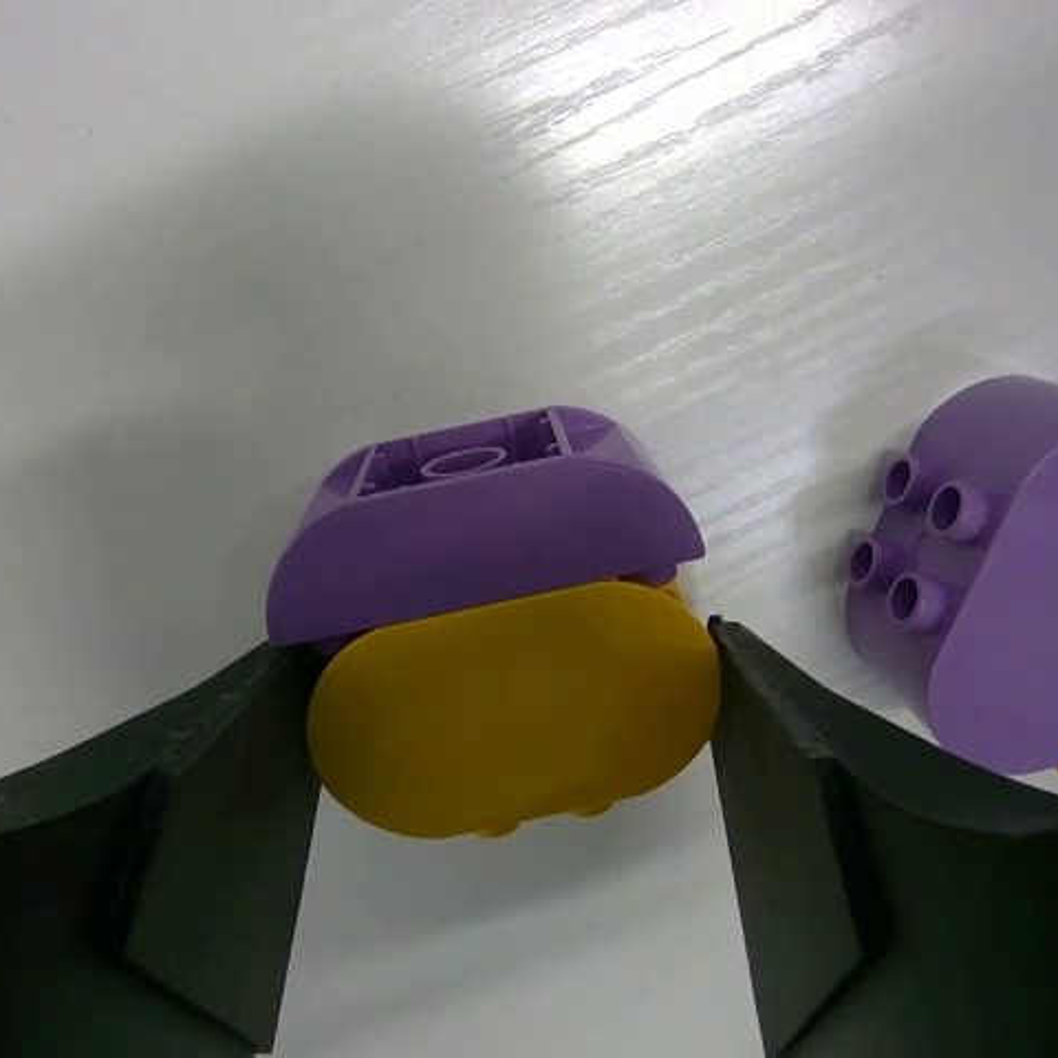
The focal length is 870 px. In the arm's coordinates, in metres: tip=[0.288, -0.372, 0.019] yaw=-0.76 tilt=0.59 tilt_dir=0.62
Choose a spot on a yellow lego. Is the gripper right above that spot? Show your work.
Yellow lego: pixel (508, 739)
Where the gripper would land: (520, 637)
Error right in the picture: about -0.004 m
Error up in the picture: about -0.005 m
Picture right, in the arm's axes = (cos(yaw), sin(yaw)) = (cos(-0.76), sin(-0.76)) = (0.725, -0.689)
Picture up, in the arm's axes = (-sin(yaw), cos(yaw)) = (0.689, 0.725)
Move = error right * picture right + error up * picture up = -0.004 * (0.725, -0.689) + (-0.005) * (0.689, 0.725) = (-0.006, -0.001) m
Target = tip + move = (0.288, -0.372) + (-0.006, -0.001) = (0.282, -0.373) m
Length of the move = sqrt((-0.006)^2 + (-0.001)^2) = 0.006 m
Lined up (within 0.02 m)? 0.006 < 0.02, so yes
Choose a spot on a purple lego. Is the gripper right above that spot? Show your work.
Purple lego: pixel (474, 519)
Where the gripper would land: (520, 637)
Error right in the picture: about -0.008 m
Error up in the picture: about 0.028 m
Picture right, in the arm's axes = (cos(yaw), sin(yaw)) = (cos(-0.76), sin(-0.76)) = (0.725, -0.689)
Picture up, in the arm's axes = (-sin(yaw), cos(yaw)) = (0.689, 0.725)
Move = error right * picture right + error up * picture up = -0.008 * (0.725, -0.689) + 0.028 * (0.689, 0.725) = (0.013, 0.026) m
Target = tip + move = (0.288, -0.372) + (0.013, 0.026) = (0.301, -0.346) m
Length of the move = sqrt(0.013^2 + 0.026^2) = 0.029 m
Lined up (within 0.02 m)? 0.029 >= 0.02, so no
